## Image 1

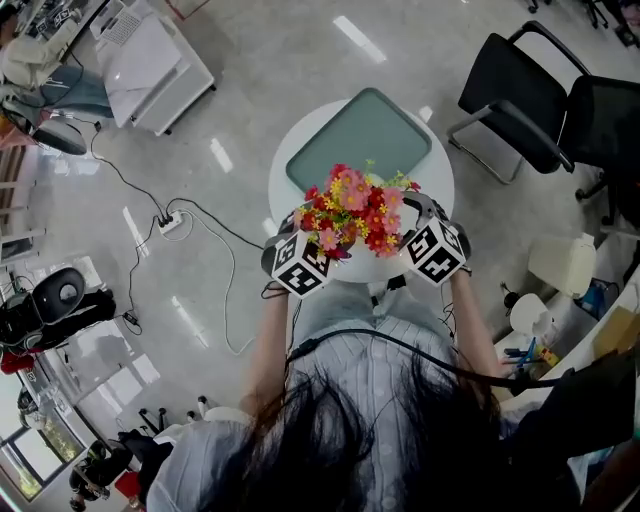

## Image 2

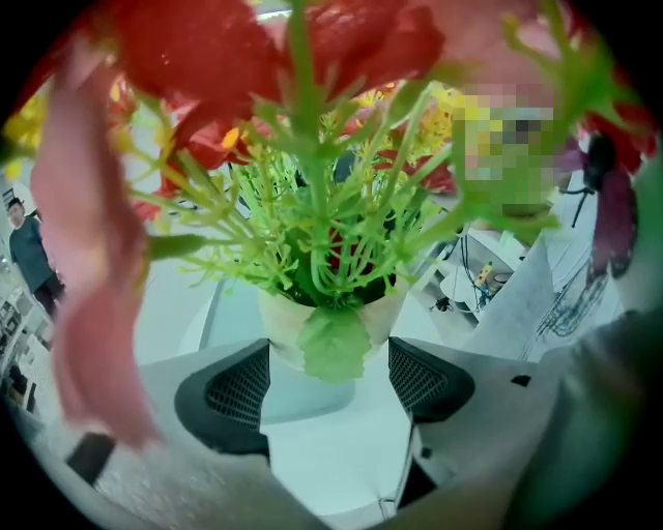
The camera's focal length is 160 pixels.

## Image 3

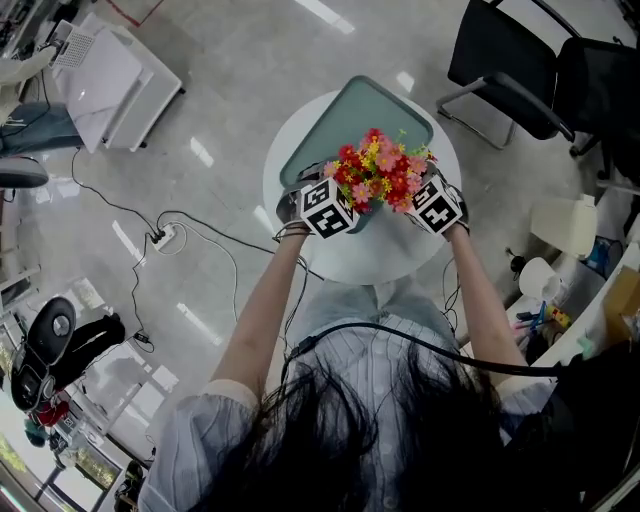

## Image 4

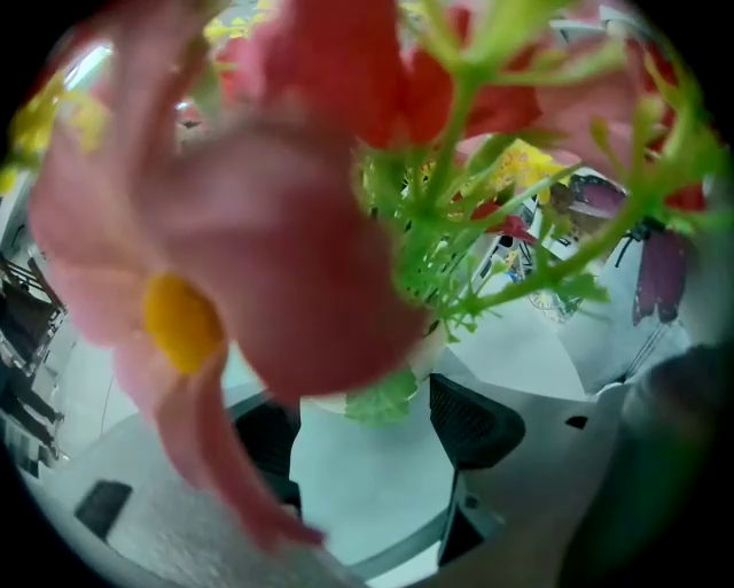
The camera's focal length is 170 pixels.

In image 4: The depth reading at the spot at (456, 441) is 58 mm.
